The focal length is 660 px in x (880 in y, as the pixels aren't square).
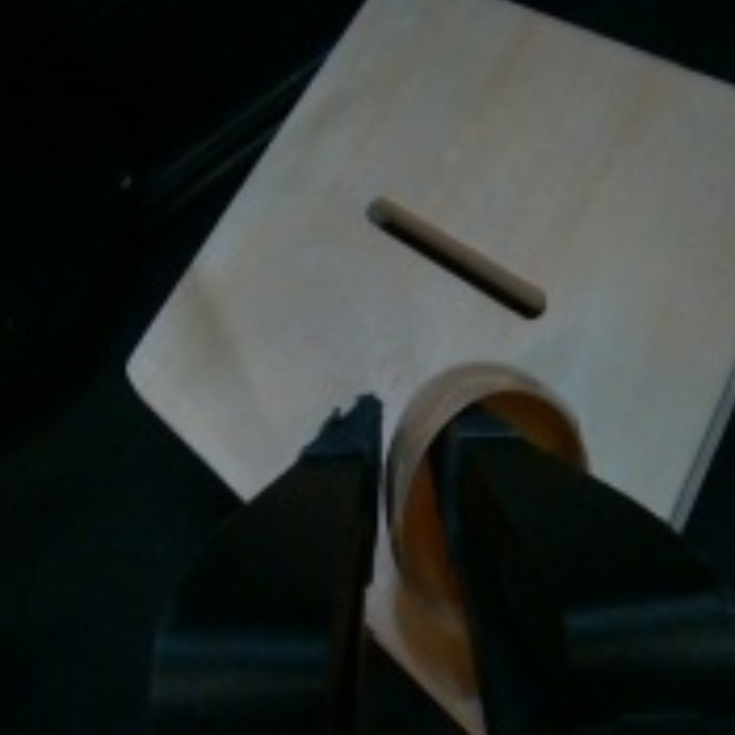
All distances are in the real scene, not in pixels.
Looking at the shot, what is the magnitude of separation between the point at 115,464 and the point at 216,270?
0.520 ft

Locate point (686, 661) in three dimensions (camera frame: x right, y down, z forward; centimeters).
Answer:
(3.4, 2.4, 7.1)

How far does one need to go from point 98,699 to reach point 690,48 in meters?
0.39

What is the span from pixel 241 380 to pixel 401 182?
7.0cm

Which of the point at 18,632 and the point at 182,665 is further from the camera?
the point at 18,632

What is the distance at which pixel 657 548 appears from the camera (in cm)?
8.1

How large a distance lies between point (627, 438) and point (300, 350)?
0.09m

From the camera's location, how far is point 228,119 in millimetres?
395

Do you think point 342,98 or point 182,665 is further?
point 342,98

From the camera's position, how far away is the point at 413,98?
0.23m

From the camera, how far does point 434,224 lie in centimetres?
20.5

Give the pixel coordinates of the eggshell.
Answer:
(409,493)

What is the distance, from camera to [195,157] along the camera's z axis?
39.2 cm

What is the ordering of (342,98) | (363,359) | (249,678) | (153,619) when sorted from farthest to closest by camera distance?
(153,619) > (342,98) > (363,359) > (249,678)

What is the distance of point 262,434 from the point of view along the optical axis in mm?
193

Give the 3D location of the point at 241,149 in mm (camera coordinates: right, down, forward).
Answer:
(-76, -99, 395)

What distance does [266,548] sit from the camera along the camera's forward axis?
8.7cm

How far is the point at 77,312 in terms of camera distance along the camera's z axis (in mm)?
356
